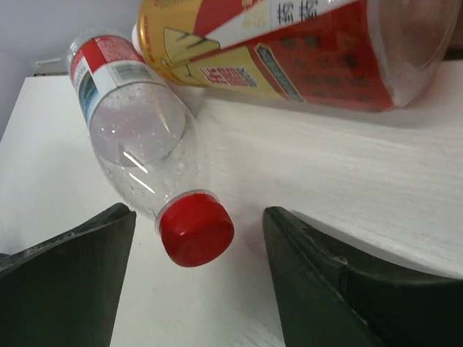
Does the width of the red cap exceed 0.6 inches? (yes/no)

Yes.

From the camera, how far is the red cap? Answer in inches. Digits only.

4.4

